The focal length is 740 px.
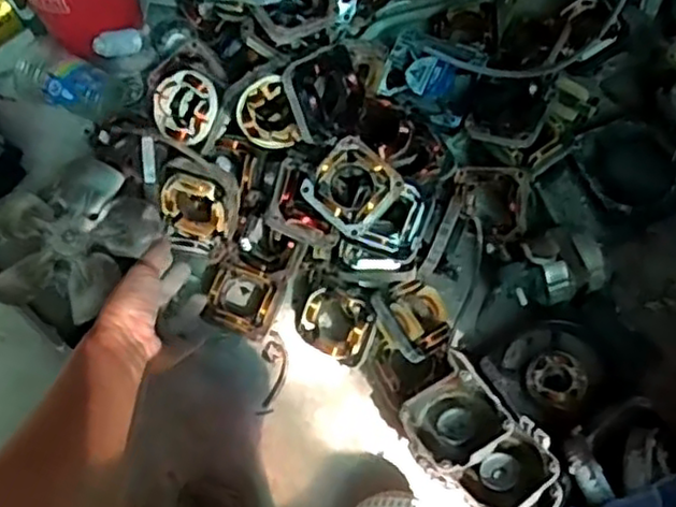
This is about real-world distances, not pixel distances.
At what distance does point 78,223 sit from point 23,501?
468 mm

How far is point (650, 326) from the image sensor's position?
822 mm

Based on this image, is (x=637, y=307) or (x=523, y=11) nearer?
(x=637, y=307)

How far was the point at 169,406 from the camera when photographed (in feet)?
2.71

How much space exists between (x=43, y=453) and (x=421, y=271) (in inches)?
18.66

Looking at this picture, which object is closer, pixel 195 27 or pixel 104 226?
pixel 104 226

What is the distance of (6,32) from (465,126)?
597 millimetres

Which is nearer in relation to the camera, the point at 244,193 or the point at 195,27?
the point at 244,193

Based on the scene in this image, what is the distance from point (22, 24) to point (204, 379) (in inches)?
20.45

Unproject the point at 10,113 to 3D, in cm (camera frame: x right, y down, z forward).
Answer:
(-39.7, -17.0, 88.3)

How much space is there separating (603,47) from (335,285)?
16.78 inches

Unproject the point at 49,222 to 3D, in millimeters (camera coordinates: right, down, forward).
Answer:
(-311, -33, 789)

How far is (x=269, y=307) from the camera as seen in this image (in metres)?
0.80

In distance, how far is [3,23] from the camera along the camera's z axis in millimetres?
930

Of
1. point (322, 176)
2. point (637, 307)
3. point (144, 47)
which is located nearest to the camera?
point (322, 176)

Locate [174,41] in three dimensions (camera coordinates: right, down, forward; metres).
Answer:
(-0.197, -0.256, 0.887)

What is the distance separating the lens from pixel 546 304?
78.8 centimetres

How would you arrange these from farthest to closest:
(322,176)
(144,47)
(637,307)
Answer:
1. (144,47)
2. (637,307)
3. (322,176)

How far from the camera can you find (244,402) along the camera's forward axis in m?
0.81

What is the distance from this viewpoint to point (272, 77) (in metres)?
0.74

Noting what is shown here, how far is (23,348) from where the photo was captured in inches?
33.18

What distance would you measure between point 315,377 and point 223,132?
284 millimetres

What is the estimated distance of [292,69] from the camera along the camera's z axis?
718 mm
